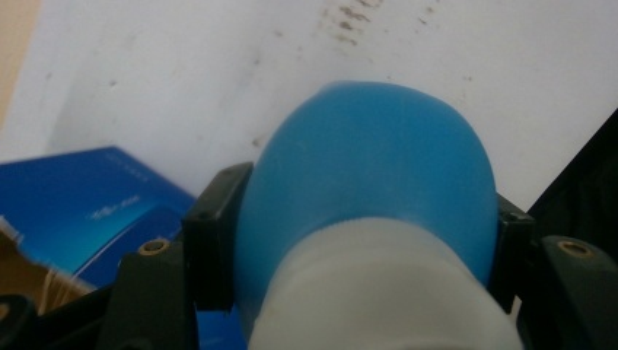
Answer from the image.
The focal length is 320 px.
more remote of point <50, 142> and point <483, 89> - Point <50, 142>.
more distant: point <56, 172> or point <50, 223> - Point <56, 172>.
d_depth(point <120, 169>, point <73, 213>) - 2.9 inches.
sensor-to-point <496, 121> distance - 11.2 inches.
